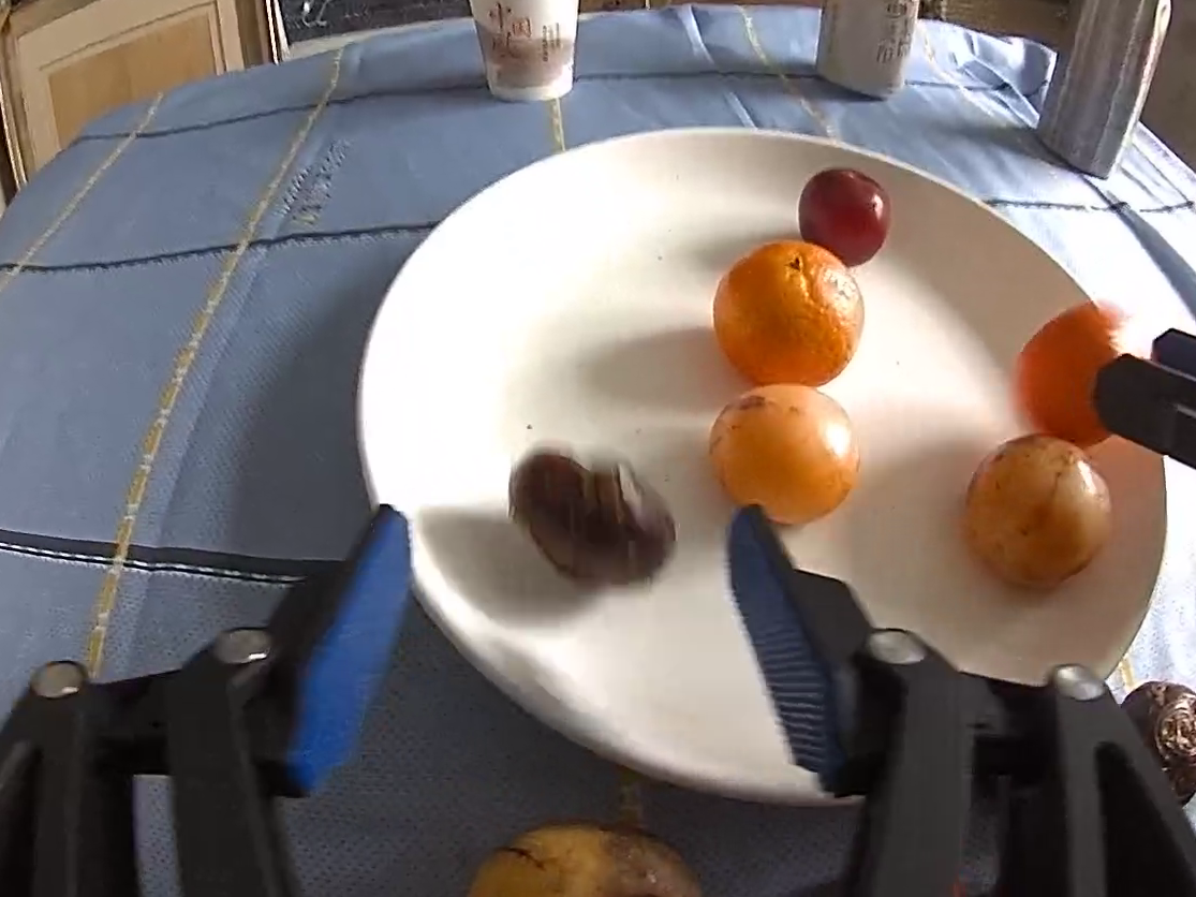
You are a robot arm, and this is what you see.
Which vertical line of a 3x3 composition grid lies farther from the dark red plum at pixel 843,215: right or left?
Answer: left
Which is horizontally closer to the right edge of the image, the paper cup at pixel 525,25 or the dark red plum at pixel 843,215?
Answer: the dark red plum
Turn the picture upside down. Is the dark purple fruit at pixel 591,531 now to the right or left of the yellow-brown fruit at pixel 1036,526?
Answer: right
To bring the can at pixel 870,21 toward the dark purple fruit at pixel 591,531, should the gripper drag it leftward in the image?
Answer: yes
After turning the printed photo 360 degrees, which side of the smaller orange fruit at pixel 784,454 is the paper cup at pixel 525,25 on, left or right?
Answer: left
